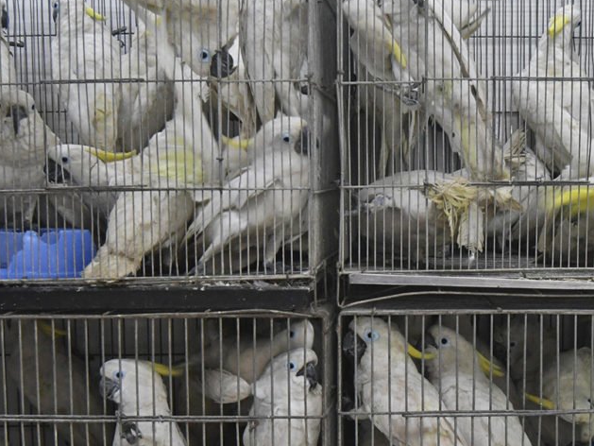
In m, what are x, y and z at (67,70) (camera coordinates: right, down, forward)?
(-0.76, -0.50, 3.31)

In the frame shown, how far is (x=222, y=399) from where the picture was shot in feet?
9.89

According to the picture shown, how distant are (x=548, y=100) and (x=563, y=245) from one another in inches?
19.4

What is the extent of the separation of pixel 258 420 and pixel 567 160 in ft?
4.31

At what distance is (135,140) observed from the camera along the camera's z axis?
3.37m

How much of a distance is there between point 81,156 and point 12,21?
1053 millimetres

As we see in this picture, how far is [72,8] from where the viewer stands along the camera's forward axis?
3.34 metres

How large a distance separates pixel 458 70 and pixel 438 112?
14 cm

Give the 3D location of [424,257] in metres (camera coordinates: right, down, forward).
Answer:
(0.40, 0.11, 3.00)

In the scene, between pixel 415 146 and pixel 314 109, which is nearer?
pixel 314 109

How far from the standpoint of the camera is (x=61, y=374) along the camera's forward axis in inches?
131

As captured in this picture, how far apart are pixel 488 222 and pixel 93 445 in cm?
156

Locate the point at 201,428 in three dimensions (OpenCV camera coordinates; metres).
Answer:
(-0.33, 0.71, 3.30)

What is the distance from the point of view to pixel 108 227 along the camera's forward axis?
2789 mm

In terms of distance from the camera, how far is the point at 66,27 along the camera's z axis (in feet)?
10.9

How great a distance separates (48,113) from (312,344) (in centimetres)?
147

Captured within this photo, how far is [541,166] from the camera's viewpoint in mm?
3205

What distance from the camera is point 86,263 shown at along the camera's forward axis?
2.88 m

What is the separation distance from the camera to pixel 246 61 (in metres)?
3.08

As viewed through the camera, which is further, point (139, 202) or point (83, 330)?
point (83, 330)

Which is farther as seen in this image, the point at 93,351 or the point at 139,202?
the point at 93,351
